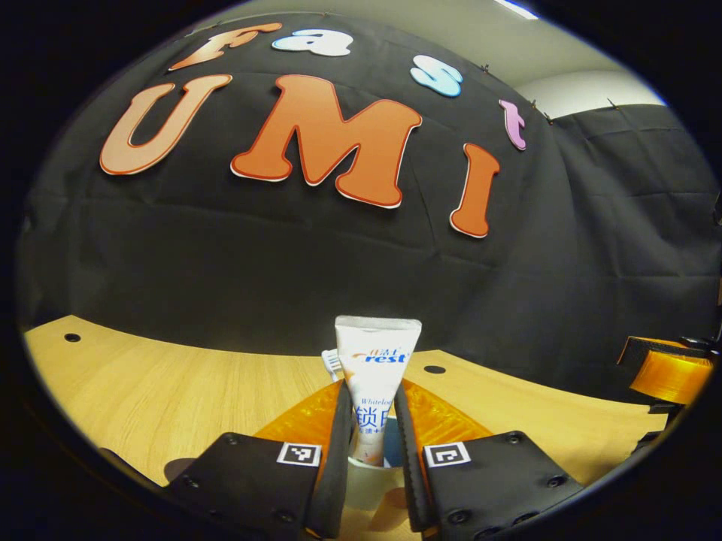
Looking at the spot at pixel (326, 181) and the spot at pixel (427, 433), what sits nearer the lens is the spot at pixel (427, 433).
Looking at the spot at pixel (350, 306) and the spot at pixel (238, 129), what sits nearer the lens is the spot at pixel (238, 129).
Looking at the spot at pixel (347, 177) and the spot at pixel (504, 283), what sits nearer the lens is the spot at pixel (347, 177).
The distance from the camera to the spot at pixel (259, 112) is 34.8 centimeters.
